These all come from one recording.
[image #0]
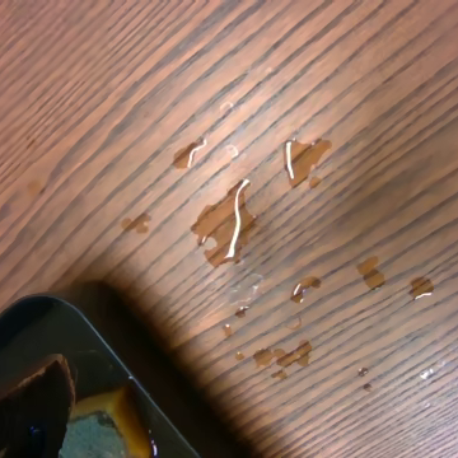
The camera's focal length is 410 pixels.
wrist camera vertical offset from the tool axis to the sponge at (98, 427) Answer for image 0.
11.1 centimeters down
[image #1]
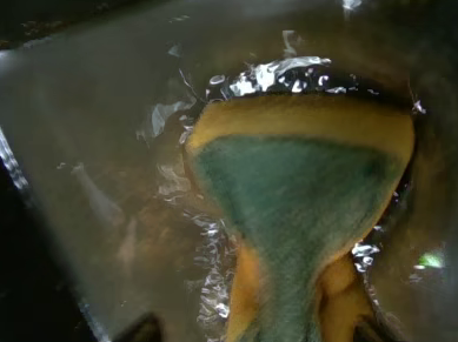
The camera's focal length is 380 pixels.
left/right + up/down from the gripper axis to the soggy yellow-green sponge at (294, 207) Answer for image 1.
0.9 centimeters to the right; 3.1 centimeters up
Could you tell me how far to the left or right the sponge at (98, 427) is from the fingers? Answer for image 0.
8.7 centimeters to the left
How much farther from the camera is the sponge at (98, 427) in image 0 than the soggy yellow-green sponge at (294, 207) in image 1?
12.2 centimeters
